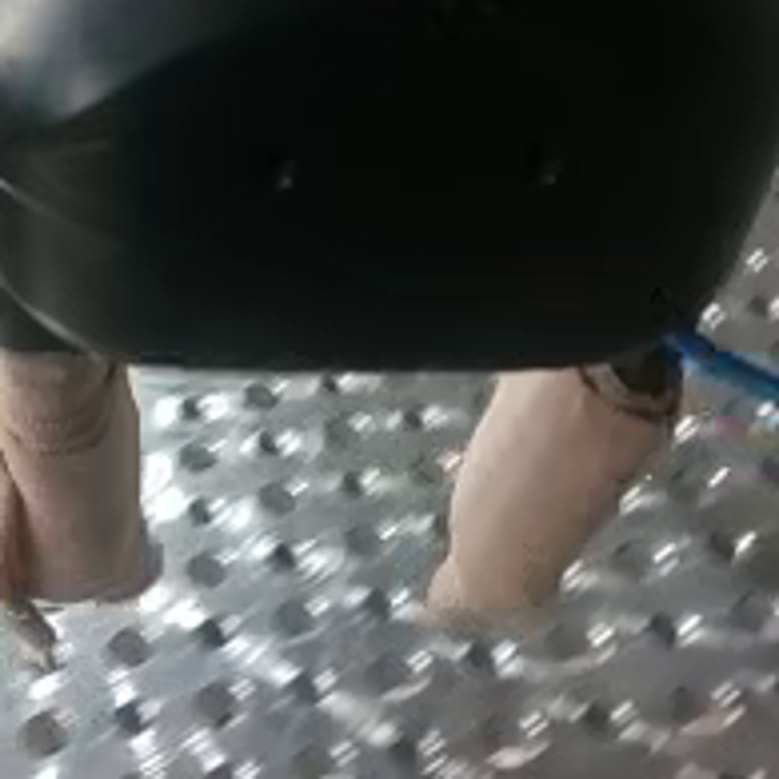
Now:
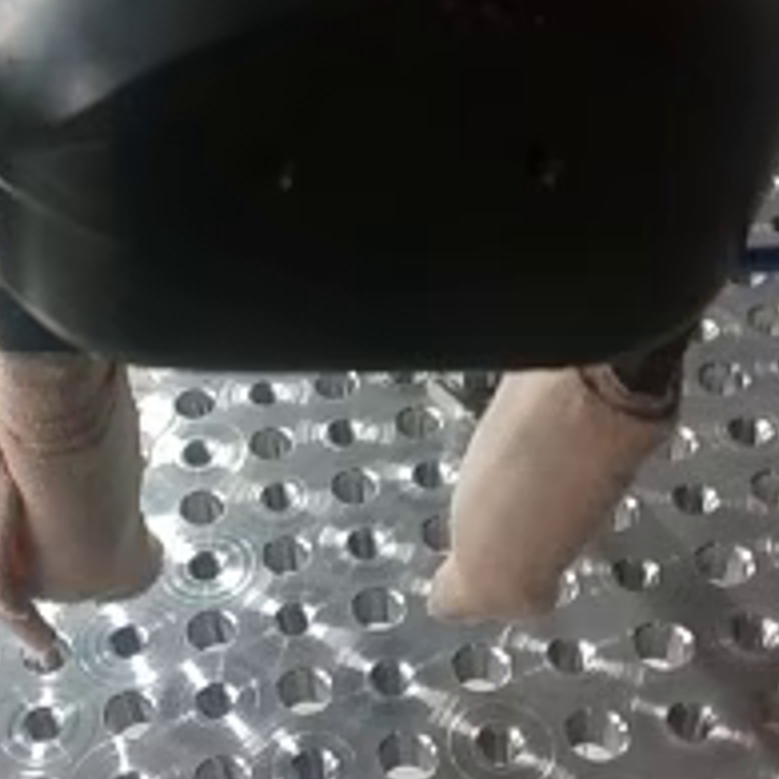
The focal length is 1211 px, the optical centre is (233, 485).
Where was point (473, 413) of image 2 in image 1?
hidden
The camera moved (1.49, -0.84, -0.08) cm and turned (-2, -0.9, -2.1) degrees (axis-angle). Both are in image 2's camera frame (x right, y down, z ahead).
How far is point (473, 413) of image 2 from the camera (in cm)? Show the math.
Same point in image 1: hidden, so can't triangulate
Depth: about 23.1 cm
